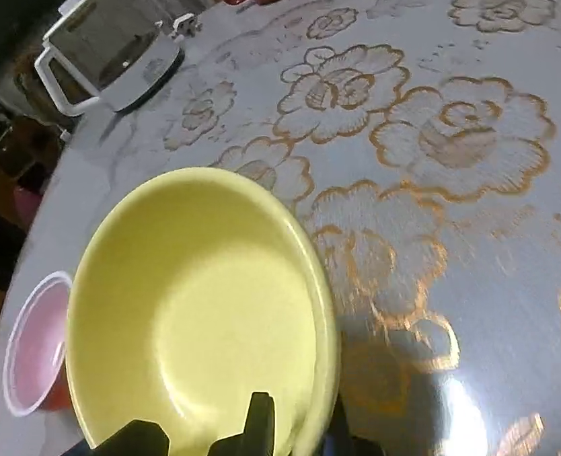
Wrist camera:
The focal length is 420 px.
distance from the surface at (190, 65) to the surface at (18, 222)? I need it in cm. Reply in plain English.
266.8 centimetres
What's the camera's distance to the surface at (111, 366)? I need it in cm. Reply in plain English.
15.4 centimetres, roughly.
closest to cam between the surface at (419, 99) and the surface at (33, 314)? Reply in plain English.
Pretty sure it's the surface at (419, 99).
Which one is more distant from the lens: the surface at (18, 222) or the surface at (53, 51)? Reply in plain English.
The farther one is the surface at (18, 222).
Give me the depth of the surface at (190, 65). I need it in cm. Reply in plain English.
51.1 centimetres or so.
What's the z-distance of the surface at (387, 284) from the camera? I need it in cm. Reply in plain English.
I'd say 20.3 centimetres.
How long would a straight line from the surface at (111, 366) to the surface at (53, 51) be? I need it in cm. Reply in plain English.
47.3 centimetres
